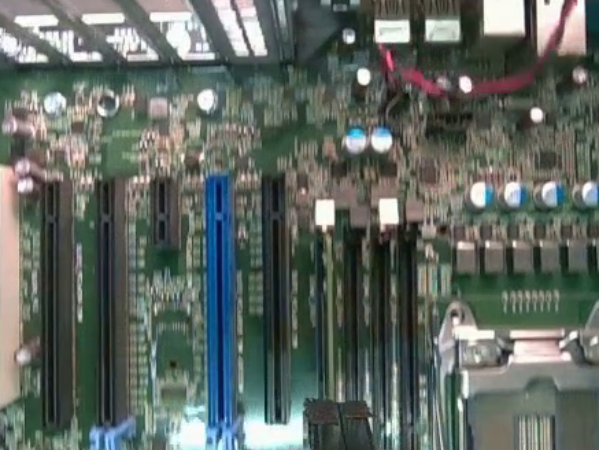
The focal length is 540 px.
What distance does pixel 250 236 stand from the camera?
20.7 centimetres

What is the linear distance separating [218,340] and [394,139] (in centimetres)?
10.0

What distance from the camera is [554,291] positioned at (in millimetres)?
204

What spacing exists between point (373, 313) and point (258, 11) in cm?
11.4

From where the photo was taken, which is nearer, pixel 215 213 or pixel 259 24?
pixel 259 24

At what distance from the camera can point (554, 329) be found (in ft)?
0.660

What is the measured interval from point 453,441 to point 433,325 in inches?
1.71

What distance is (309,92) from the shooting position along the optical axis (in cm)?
20.7

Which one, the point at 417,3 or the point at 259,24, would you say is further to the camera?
the point at 417,3

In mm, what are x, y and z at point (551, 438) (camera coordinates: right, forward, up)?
(95, 201, -80)

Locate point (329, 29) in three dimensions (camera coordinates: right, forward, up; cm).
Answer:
(1.1, 20.0, 7.3)

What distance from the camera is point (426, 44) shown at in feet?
0.640

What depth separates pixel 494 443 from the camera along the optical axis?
0.661 ft

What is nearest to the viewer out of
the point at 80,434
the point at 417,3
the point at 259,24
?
the point at 259,24

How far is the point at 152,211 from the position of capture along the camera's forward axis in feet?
0.665

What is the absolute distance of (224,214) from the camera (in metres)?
0.200

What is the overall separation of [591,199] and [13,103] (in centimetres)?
22.3

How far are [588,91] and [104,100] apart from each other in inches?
7.38

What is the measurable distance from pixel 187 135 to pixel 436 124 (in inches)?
3.72

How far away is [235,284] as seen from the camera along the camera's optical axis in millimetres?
206

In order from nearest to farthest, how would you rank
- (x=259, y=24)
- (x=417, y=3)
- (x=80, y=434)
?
(x=259, y=24) < (x=417, y=3) < (x=80, y=434)

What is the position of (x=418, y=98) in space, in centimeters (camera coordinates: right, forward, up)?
(4.6, 20.5, 4.9)
